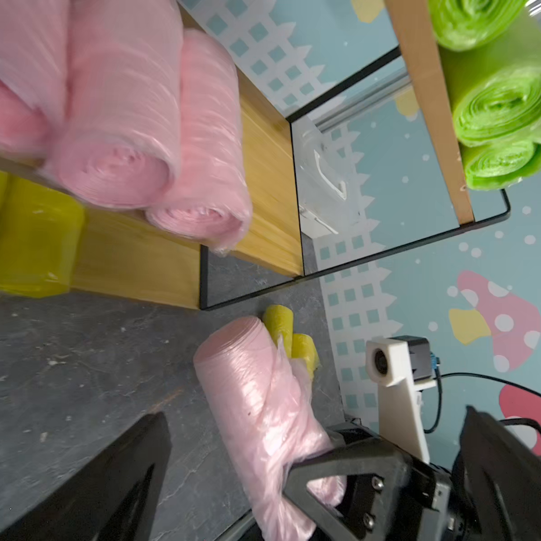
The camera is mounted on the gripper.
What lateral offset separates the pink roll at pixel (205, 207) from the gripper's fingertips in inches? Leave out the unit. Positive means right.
-2.3
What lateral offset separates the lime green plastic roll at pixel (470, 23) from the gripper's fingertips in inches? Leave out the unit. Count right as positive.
2.9
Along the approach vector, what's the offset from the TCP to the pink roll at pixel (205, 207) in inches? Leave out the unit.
4.0
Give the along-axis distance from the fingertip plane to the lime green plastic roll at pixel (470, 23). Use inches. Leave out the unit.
4.2
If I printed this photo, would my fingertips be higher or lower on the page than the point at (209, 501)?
higher
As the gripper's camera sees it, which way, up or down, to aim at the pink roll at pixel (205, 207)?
up
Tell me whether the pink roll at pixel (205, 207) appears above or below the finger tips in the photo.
above
